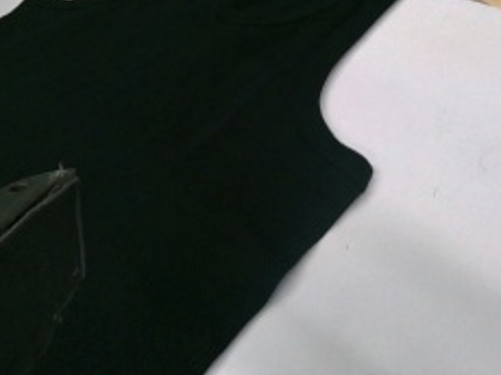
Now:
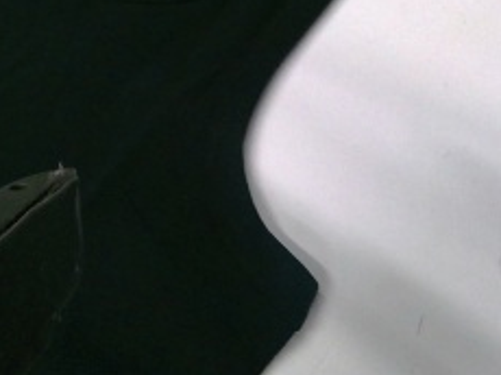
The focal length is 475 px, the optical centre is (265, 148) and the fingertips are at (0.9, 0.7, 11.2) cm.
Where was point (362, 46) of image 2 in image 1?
[389, 55]
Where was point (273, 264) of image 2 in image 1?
[343, 157]
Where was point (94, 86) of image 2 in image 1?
[213, 70]
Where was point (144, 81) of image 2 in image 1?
[248, 68]
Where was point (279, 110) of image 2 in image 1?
[339, 86]
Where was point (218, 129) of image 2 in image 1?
[302, 93]
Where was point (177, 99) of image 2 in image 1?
[272, 77]
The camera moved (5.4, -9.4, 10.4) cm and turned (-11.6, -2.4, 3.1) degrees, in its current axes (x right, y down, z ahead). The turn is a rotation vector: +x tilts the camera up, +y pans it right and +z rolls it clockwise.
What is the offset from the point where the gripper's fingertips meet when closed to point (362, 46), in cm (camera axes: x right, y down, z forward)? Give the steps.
In image 1: (389, 55)
Lens distortion: small
Without the rotation = (389, 55) rotated by (11.6, 2.4, -3.1) degrees = (411, -60)
Disparity in y = -60 - 46 = -106 px
Pixels from centre = -60 - 148 = -208 px
Depth = (focal length × move down - pixels from centre × move ahead) / disparity = (475 × (-9.4) - (-208) × 10.4) / (-106) = (-4465 - (-2163.2)) / (-106) = -2301.8 / (-106) = 21.7 cm
Right of the camera = (x - centre x) × depth / focal length = (362 - 265) × 21.7 / 475 = 4.4 cm
Down from the camera = (y - centre y) × depth / focal length = (46 - 148) × 21.7 / 475 = -4.7 cm
From the fingertips = (right, down, depth) - fingertips = (4.4, -4.7, 21.7) - (0.9, 0.7, 11.2) = (3.5, -5.4, 10.5) cm
Would closing now pinch that exact spot? no
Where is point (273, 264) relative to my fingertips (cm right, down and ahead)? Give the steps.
In image 1: (343, 157)
Lens distortion: small
Without the rotation = (343, 157) rotated by (11.6, 2.4, -3.1) degrees = (363, 55)
Disparity in y = 55 - 264 = -209 px
Pixels from centre = 55 - 148 = -93 px
Depth = (focal length × move down - pixels from centre × move ahead) / disparity = (475 × (-9.4) - (-93) × 10.4) / (-209) = (-4465 - (-967.2)) / (-209) = -3497.8 / (-209) = 16.7 cm
Right of the camera = (x - centre x) × depth / focal length = (273 - 265) × 16.7 / 475 = 0.3 cm
Down from the camera = (y - centre y) × depth / focal length = (264 - 148) × 16.7 / 475 = 4.1 cm
From the fingertips = (right, down, depth) - fingertips = (0.3, 4.1, 16.7) - (0.9, 0.7, 11.2) = (-0.6, 3.4, 5.5) cm
Would closing now pinch that exact spot? no
